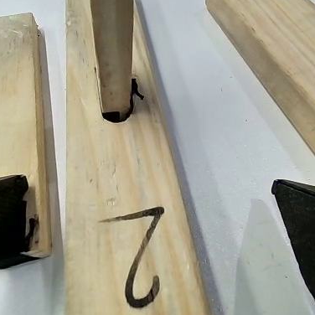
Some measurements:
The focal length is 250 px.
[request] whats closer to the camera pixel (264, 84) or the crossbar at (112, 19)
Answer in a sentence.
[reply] Comparing pixel (264, 84) with the crossbar at (112, 19), the nearer to the camera is the crossbar at (112, 19).
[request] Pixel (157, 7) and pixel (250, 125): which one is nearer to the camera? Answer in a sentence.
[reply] Pixel (157, 7) and pixel (250, 125) differ in depth, and the closer of them is pixel (250, 125).
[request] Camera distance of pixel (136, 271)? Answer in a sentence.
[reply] In this image, the depth of pixel (136, 271) is roughly 0.076 meters.
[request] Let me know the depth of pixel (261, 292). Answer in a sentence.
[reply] Seen from the camera, pixel (261, 292) lies at a depth of 0.088 meters.
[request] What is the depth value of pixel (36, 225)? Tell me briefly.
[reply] The camera is separated from pixel (36, 225) by 0.088 meters.
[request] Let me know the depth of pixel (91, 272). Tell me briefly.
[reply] The distance between the lens and pixel (91, 272) is 0.076 meters.
